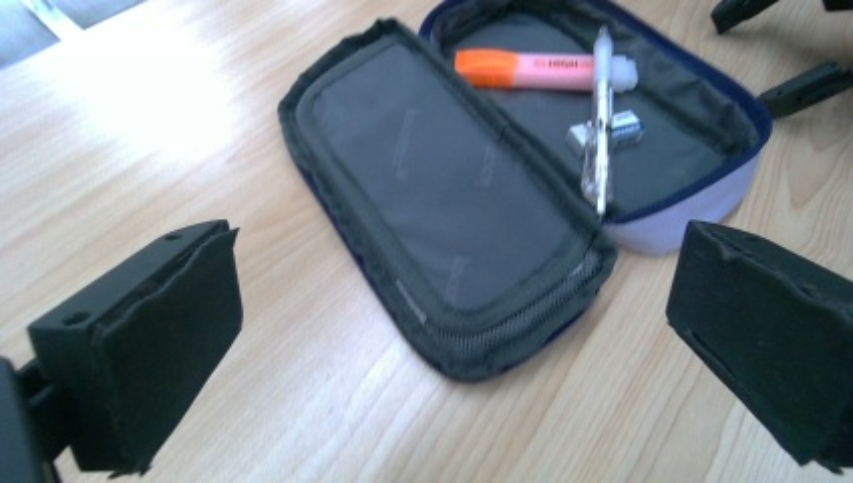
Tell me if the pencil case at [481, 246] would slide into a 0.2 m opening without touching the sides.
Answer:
yes
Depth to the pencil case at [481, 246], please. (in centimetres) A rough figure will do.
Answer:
22 cm
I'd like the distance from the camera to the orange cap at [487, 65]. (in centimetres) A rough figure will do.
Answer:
29 cm
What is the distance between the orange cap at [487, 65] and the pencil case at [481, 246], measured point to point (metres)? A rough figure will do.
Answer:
0.14 m
